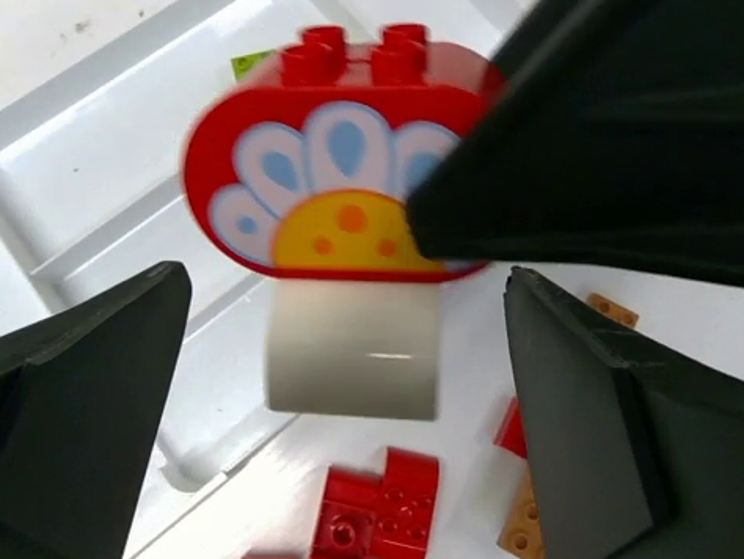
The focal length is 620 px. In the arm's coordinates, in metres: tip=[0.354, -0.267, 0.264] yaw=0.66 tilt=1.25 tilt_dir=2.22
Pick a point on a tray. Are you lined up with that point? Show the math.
Tray: pixel (52, 201)
Where the gripper would land if lowered vertically: (339, 280)
Offset right in the image ≈ -0.187 m
Offset up in the image ≈ 0.110 m
Image right, in the arm's axes = (cos(yaw), sin(yaw)) = (cos(0.66), sin(0.66)) = (0.790, 0.613)
Image up, in the arm's axes = (-sin(yaw), cos(yaw)) = (-0.613, 0.790)
Move = offset right · image right + offset up · image up = -0.187 · (0.790, 0.613) + 0.110 · (-0.613, 0.790) = (-0.215, -0.028) m
Goal = tip + move = (0.354, -0.267) + (-0.215, -0.028) = (0.139, -0.295) m
Distance to move = √((-0.215)² + (-0.028)²) = 0.217 m
Lined up (within 0.02 m)? 0.217 ≥ 0.02, so no
